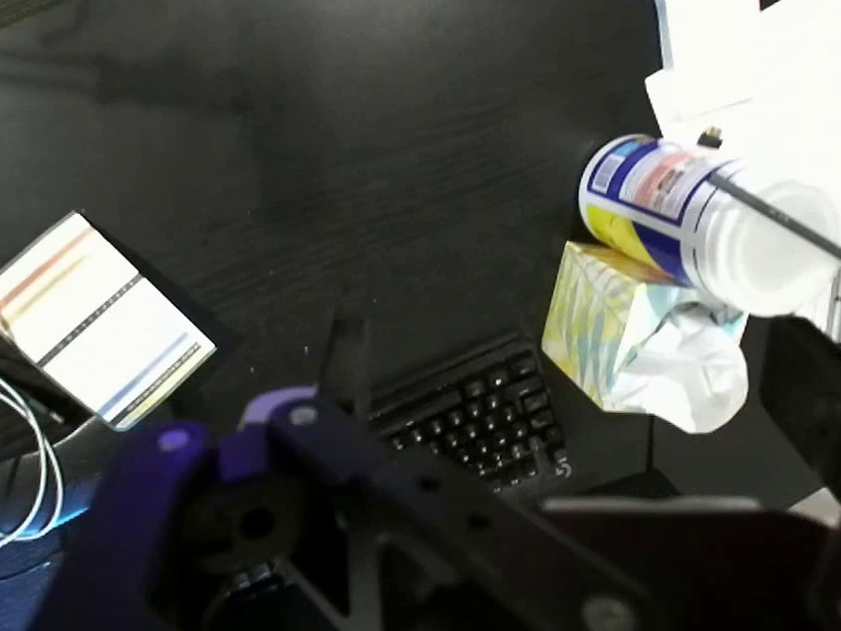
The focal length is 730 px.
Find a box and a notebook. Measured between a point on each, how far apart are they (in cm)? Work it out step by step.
Box: pixel (589, 321), depth ≈ 62.9 cm
Notebook: pixel (91, 317), depth ≈ 56.3 cm
Difference across the image ≈ 39.8 cm
Depth difference = 62.9 - 56.3 = 6.6 cm
Distance = √(difference across the image² + depth difference²) = √(39.8² + 6.6²) = 40.3 cm
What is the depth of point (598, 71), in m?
0.649
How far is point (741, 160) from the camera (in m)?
0.504
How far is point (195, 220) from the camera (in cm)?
59.2
